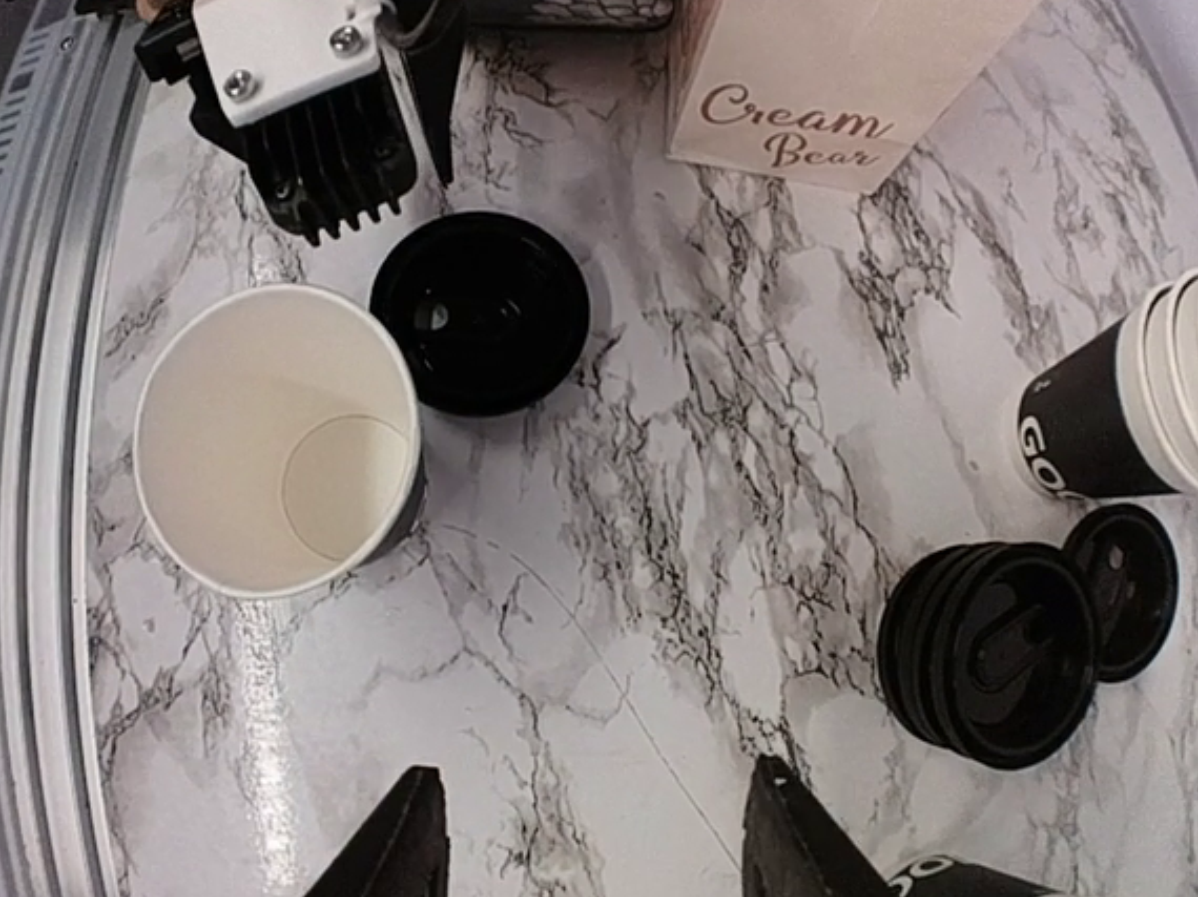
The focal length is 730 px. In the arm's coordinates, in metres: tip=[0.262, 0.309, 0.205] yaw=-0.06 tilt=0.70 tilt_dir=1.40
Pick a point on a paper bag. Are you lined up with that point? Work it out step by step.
Paper bag: pixel (822, 49)
Going straight down, the gripper lands at: (547, 675)
Gap right in the image ≈ 0.102 m
Gap up in the image ≈ 0.231 m
Image right, in the arm's axes = (cos(yaw), sin(yaw)) = (cos(-0.06), sin(-0.06)) = (0.998, -0.060)
Image up, in the arm's axes = (-sin(yaw), cos(yaw)) = (0.060, 0.998)
Move = gap right · image right + gap up · image up = 0.102 · (0.998, -0.060) + 0.231 · (0.060, 0.998) = (0.116, 0.224) m
Target = tip + move = (0.262, 0.309) + (0.116, 0.224) = (0.378, 0.533) m
Length of the move = √(0.116² + 0.224²) = 0.252 m
Lined up (within 0.02 m)? 0.252 ≥ 0.02, so no
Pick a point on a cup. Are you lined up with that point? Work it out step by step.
Cup: pixel (276, 433)
Going straight down, the gripper lands at: (547, 675)
Gap right in the image ≈ -0.110 m
Gap up in the image ≈ 0.095 m
Image right, in the arm's axes = (cos(yaw), sin(yaw)) = (cos(-0.06), sin(-0.06)) = (0.998, -0.060)
Image up, in the arm's axes = (-sin(yaw), cos(yaw)) = (0.060, 0.998)
Move = gap right · image right + gap up · image up = -0.110 · (0.998, -0.060) + 0.095 · (0.060, 0.998) = (-0.104, 0.101) m
Target = tip + move = (0.262, 0.309) + (-0.104, 0.101) = (0.158, 0.410) m
Length of the move = √((-0.104)² + 0.101²) = 0.145 m
Lined up (within 0.02 m)? 0.145 ≥ 0.02, so no
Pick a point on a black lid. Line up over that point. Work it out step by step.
Black lid: pixel (482, 301)
Going straight down, the gripper lands at: (547, 675)
Gap right in the image ≈ -0.027 m
Gap up in the image ≈ 0.157 m
Image right, in the arm's axes = (cos(yaw), sin(yaw)) = (cos(-0.06), sin(-0.06)) = (0.998, -0.060)
Image up, in the arm's axes = (-sin(yaw), cos(yaw)) = (0.060, 0.998)
Move = gap right · image right + gap up · image up = -0.027 · (0.998, -0.060) + 0.157 · (0.060, 0.998) = (-0.018, 0.158) m
Target = tip + move = (0.262, 0.309) + (-0.018, 0.158) = (0.244, 0.467) m
Length of the move = √((-0.018)² + 0.158²) = 0.159 m
Lined up already (within 0.02 m)? 0.159 ≥ 0.02, so no
